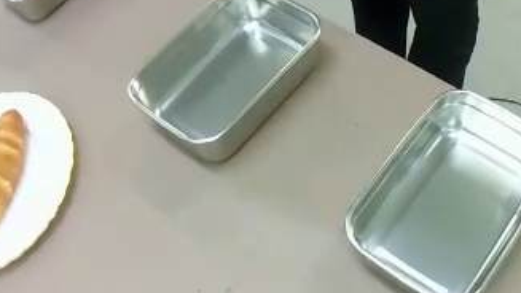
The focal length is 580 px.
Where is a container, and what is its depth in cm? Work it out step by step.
Pixel: (244, 53)
Edges: (169, 131), (292, 2)
Apparent span = sqrt((292 - 169)**2 + (131 - 2)**2) = 178 px
Real span ~ 18.7 cm
Distance from the camera = focal length * real span / apparent span = 580 * 18.7 / 178 = 60.9 cm
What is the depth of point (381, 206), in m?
0.524
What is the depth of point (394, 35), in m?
1.425
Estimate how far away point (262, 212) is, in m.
0.537
